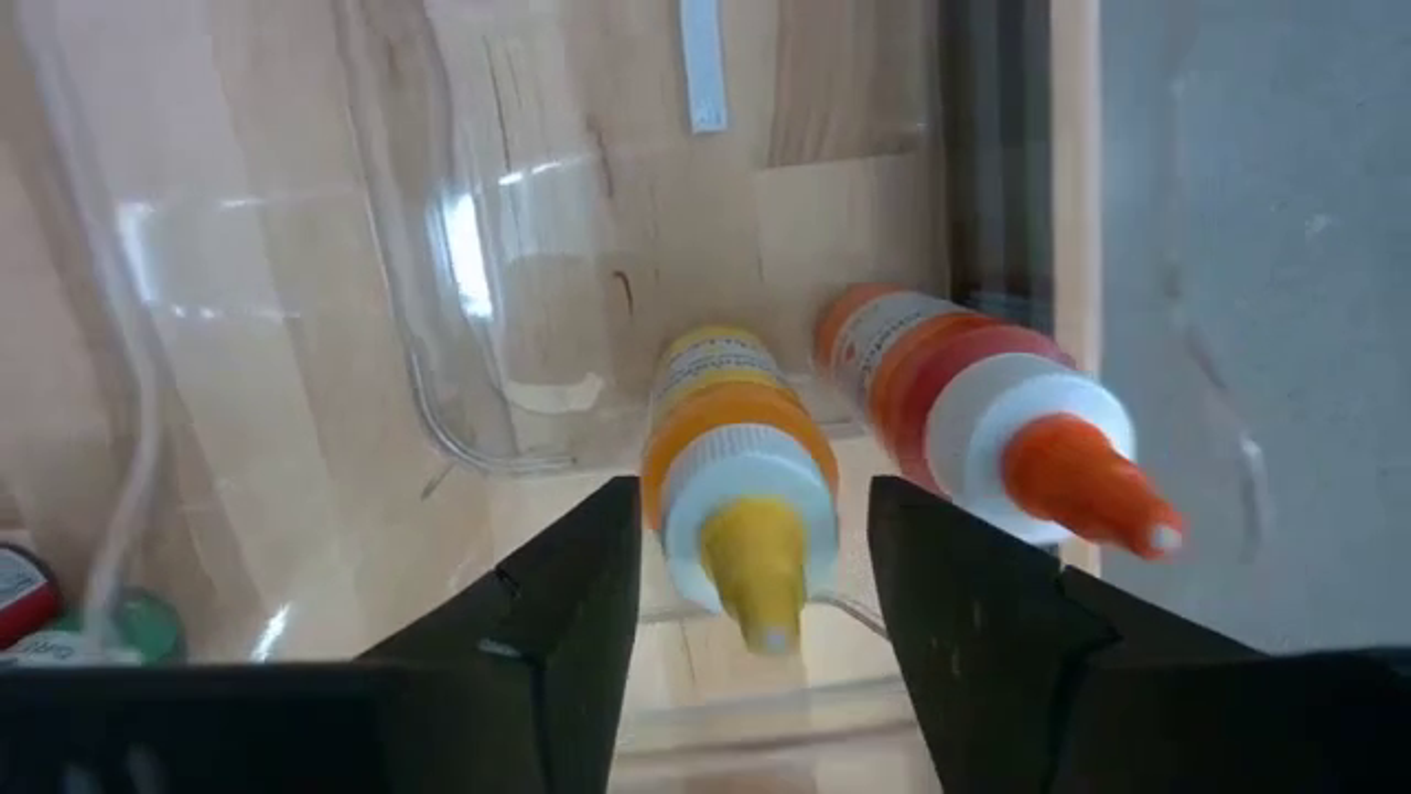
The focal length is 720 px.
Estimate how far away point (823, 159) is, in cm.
19.1
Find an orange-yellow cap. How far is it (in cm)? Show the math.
Pixel: (1074, 484)
Edge pixels: (1006, 445), (1182, 522)
Size in the image = √((1182 - 1006)² + (522 - 445)²) = 192 px
Real size ≈ 2.4 cm
Depth = focal length × real size / size in the image = 720 × 2.4 / 192 = 9.0 cm
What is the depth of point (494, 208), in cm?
19.1
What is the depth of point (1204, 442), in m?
0.215
